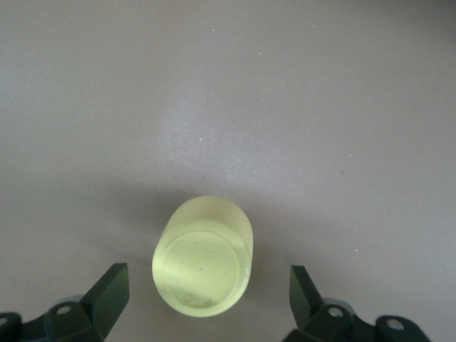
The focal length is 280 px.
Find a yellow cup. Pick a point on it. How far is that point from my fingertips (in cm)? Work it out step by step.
Where the fingertips would meet: pixel (211, 272), depth ≈ 16.4 cm
Yellow cup: pixel (201, 261), depth ≈ 15.3 cm
Ahead = object depth - fingertip depth = 15.3 - 16.4 = -1.1 cm
Right of the fingertips ≈ -0.5 cm
Down from the fingertips ≈ -1.0 cm
Straight-line distance = √(ahead² + right² + down²) = √((-1.1)² + (-0.5)² + (-1.0)²) = 1.6 cm
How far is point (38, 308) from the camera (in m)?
0.229
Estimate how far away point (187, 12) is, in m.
0.242
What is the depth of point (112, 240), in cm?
23.3
